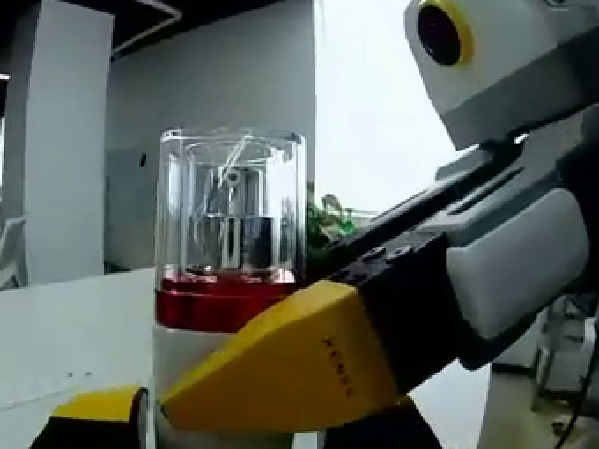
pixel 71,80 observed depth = 2.4 m.
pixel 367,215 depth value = 2.5 m.
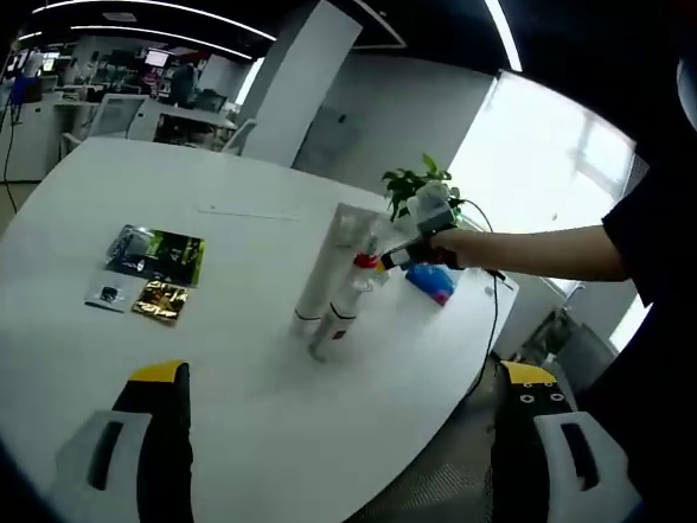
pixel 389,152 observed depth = 2.8 m.
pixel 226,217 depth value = 0.5 m.
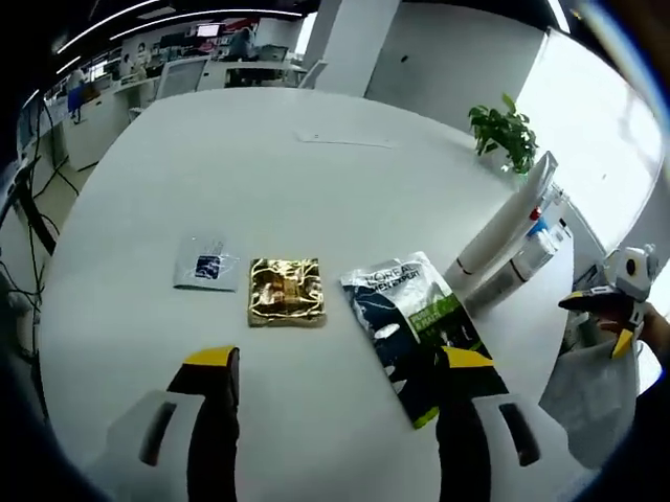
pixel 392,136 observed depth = 0.6 m.
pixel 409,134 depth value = 0.6 m.
